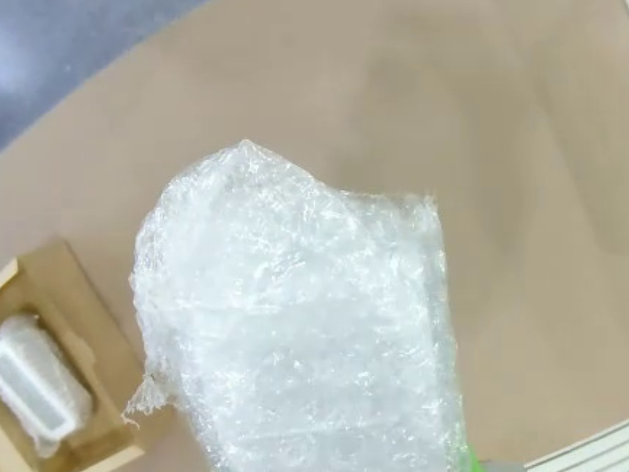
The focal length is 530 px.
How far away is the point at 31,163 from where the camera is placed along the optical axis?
0.556 meters

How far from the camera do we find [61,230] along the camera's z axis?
22.17 inches

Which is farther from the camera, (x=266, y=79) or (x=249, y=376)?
(x=266, y=79)

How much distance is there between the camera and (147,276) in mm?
102

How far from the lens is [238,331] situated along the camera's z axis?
0.320 ft

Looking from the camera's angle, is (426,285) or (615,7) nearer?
(426,285)

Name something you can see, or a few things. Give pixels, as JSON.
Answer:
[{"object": "film-covered block", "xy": [39, 379]}]

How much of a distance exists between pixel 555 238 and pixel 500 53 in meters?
0.186

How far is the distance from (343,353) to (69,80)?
1.661m

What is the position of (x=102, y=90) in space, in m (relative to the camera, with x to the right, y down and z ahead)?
(-0.227, -0.159, 0.524)

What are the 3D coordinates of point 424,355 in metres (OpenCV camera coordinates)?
(0.021, 0.023, 0.097)

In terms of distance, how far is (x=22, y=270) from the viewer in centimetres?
48.3

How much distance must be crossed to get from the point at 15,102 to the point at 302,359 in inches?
70.63

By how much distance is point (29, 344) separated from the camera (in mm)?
541

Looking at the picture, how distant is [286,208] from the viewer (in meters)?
0.097

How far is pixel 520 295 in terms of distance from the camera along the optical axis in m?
0.492

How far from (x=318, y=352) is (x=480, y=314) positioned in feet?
1.447

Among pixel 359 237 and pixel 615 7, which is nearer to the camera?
pixel 359 237
